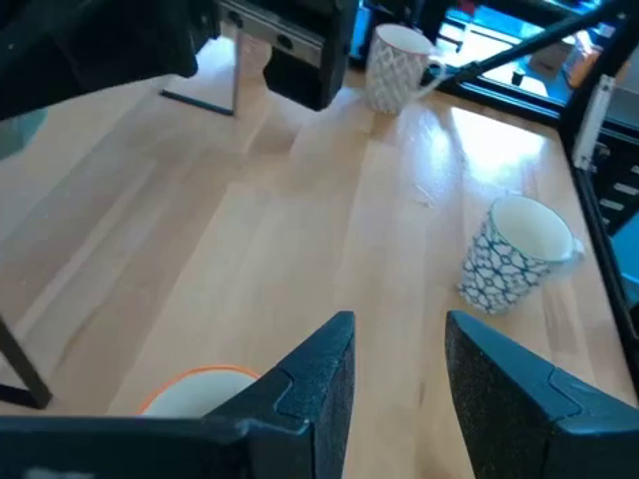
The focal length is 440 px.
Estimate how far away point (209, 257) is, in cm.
43.1
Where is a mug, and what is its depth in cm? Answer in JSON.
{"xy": [400, 49], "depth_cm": 59.7}
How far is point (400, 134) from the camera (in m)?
0.66
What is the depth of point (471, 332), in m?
0.09
